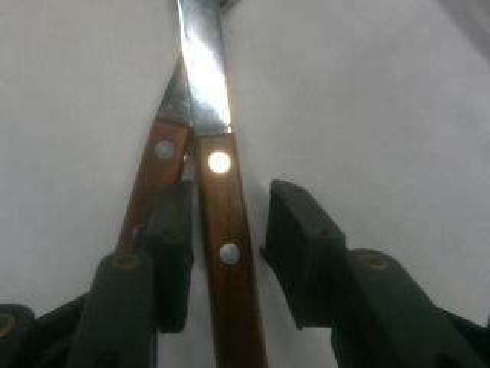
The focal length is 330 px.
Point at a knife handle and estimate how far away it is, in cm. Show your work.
Location: (239, 339)
Edges: (205, 254), (249, 250)
Apparent size = √((249 - 205)² + (254 - 250)²) = 44 px
True size ≈ 1.2 cm
Distance = focal length × true size / apparent size = 330 × 1.2 / 44 = 9.0 cm
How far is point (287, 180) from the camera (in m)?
0.12
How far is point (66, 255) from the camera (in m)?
0.11
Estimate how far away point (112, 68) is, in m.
0.12
